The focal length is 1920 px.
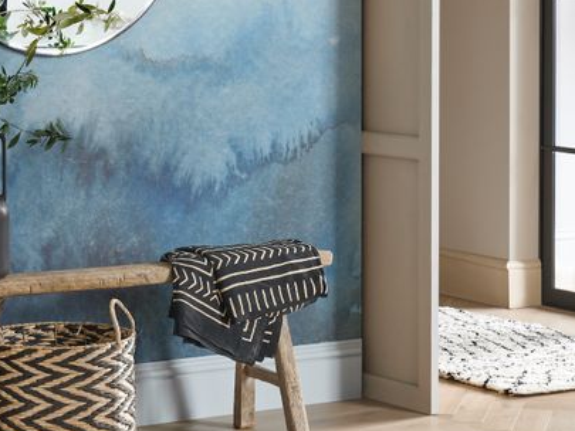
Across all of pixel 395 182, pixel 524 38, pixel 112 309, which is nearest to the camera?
pixel 112 309

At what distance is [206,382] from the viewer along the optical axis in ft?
18.2

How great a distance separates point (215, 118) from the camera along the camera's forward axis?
214 inches

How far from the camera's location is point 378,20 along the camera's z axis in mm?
5663

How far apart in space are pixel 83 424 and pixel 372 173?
56.2 inches

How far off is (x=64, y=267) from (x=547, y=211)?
102 inches

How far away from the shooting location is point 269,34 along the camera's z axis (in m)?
5.53

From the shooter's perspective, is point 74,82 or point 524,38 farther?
point 524,38

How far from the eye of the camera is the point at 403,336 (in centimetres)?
565

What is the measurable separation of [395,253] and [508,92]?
1728 millimetres

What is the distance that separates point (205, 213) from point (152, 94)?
1.24ft

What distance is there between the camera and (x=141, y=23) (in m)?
5.30

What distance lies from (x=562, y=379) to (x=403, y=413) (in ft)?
2.10

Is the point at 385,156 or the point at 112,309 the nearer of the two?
the point at 112,309

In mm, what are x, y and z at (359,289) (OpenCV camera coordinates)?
(218, 224, 5782)

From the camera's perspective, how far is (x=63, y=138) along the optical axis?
5.03 m

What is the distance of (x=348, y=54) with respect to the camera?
18.6 ft

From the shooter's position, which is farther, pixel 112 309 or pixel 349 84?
pixel 349 84

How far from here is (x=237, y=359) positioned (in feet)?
16.8

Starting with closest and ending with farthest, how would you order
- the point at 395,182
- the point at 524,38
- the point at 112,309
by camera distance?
1. the point at 112,309
2. the point at 395,182
3. the point at 524,38

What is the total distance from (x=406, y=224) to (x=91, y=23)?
1.11 meters

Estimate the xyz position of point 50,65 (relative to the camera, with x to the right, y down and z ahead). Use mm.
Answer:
(-636, -401, 5178)

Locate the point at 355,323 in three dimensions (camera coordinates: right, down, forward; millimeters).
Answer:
(205, 327, 5780)
